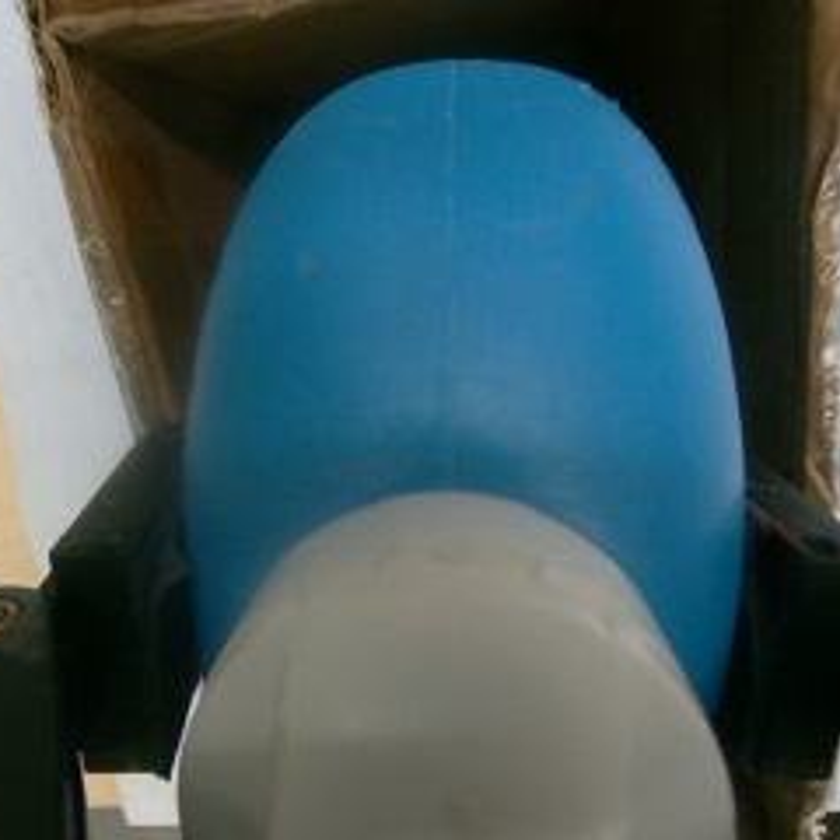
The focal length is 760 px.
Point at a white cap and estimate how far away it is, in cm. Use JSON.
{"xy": [449, 698], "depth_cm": 5.4}
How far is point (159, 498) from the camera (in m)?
0.080
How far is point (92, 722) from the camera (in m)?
0.076
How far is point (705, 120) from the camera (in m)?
0.120
